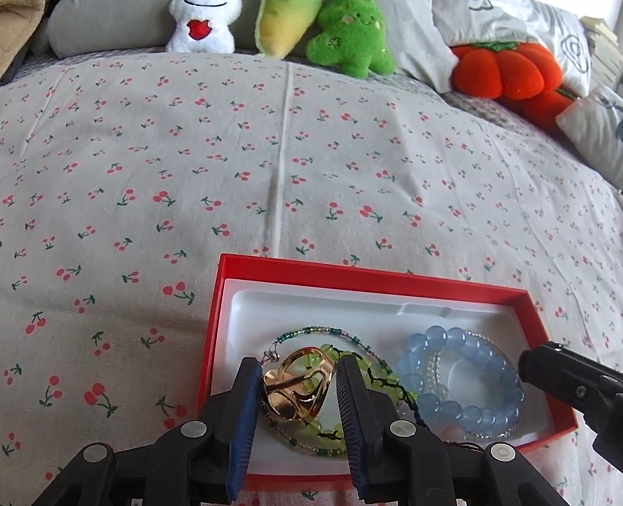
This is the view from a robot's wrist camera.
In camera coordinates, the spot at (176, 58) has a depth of 34.3 centimeters.
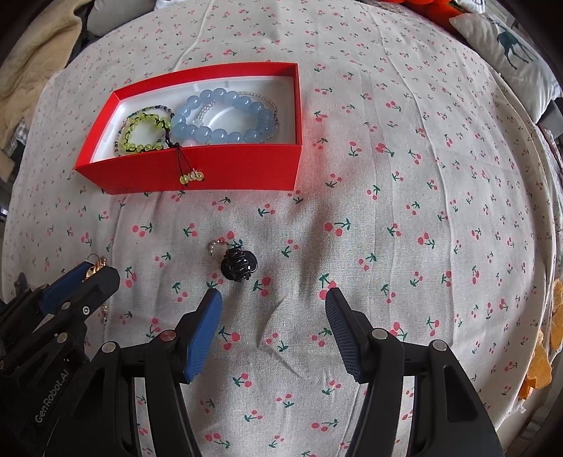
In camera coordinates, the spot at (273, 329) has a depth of 13.2 centimeters.
